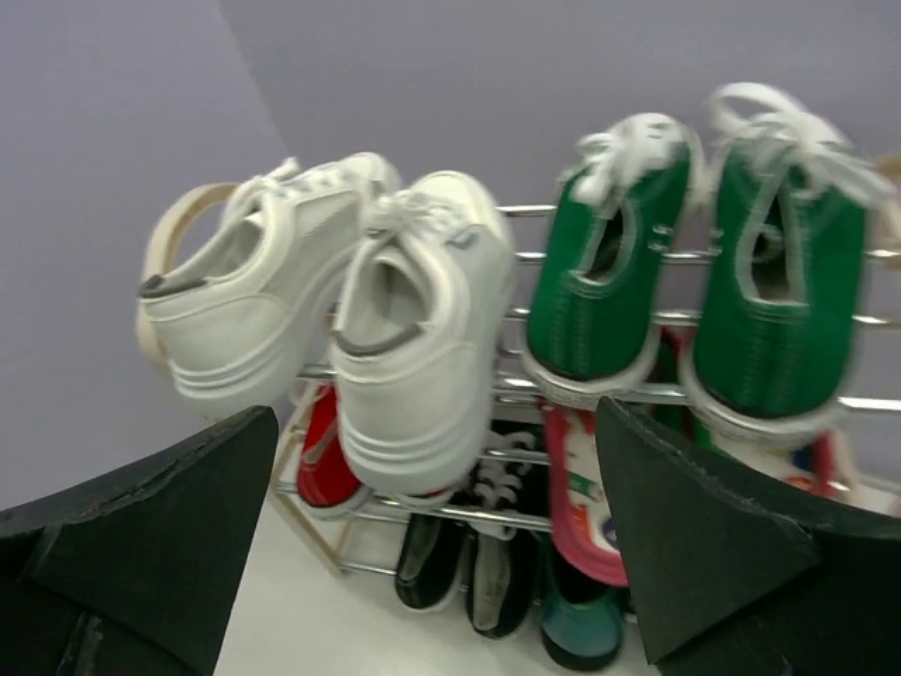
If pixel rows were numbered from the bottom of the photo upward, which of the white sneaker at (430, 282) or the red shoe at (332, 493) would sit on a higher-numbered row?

the white sneaker

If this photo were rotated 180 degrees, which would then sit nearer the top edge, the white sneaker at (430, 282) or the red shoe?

the red shoe

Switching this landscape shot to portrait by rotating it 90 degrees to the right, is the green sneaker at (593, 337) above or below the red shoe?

below

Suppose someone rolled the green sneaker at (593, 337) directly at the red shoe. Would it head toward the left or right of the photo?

left

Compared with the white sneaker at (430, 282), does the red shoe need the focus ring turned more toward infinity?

yes

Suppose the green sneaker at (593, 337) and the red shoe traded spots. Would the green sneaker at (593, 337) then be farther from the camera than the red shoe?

yes

